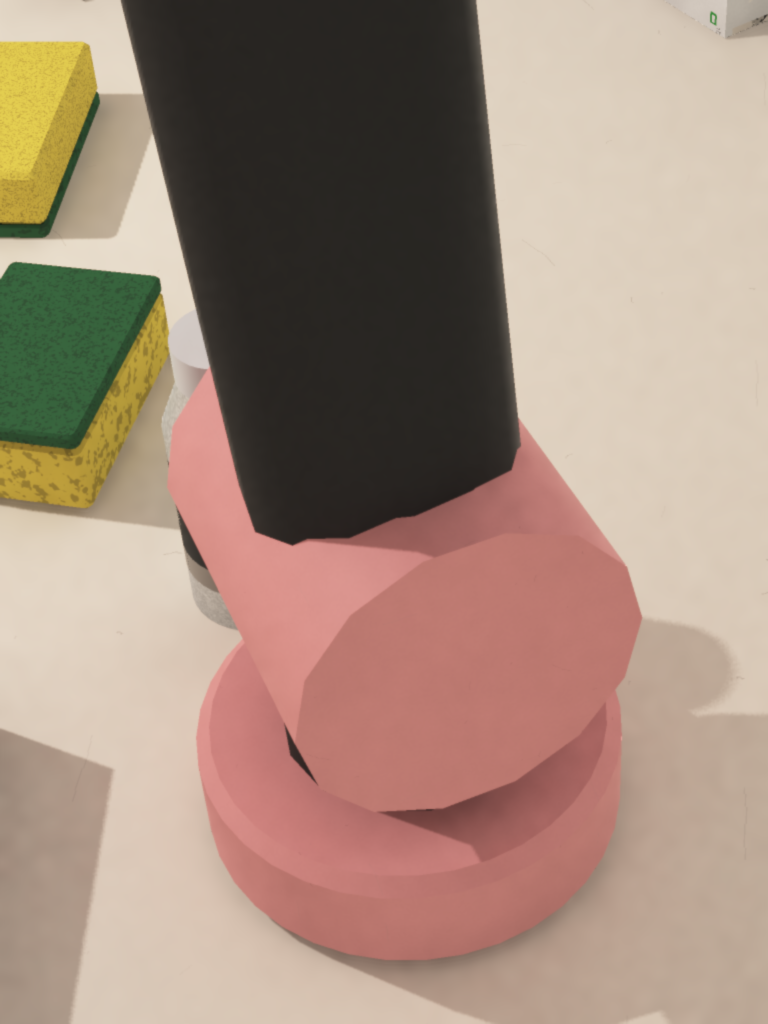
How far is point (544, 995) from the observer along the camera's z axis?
1.641 feet

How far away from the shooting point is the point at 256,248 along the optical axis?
0.381m

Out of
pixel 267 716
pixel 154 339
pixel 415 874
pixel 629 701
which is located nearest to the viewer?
pixel 415 874

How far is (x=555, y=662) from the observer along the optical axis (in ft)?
1.507

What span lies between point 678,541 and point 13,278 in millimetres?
249

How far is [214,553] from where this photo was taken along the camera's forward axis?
47.6 cm

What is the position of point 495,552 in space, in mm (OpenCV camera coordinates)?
(24, 9, 427)

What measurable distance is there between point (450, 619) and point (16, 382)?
25.5cm

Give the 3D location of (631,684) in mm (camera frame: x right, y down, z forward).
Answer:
(72, 50, 574)

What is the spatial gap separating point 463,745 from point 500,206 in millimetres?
337

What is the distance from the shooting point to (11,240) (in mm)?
757

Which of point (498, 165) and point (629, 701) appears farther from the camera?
point (498, 165)

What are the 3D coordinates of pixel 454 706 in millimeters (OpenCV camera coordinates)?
(16, 45, 455)

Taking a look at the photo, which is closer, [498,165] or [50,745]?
[50,745]

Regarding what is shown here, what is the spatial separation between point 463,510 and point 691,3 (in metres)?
0.479

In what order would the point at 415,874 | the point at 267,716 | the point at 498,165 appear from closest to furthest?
the point at 415,874, the point at 267,716, the point at 498,165

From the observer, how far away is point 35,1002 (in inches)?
20.00

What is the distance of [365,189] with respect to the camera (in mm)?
369

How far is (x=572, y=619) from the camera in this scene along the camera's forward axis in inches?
17.78

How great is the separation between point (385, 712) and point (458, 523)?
0.164 feet

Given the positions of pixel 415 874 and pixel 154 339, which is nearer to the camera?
pixel 415 874

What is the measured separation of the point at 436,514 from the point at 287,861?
115mm

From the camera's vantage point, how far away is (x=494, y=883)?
48.9 cm
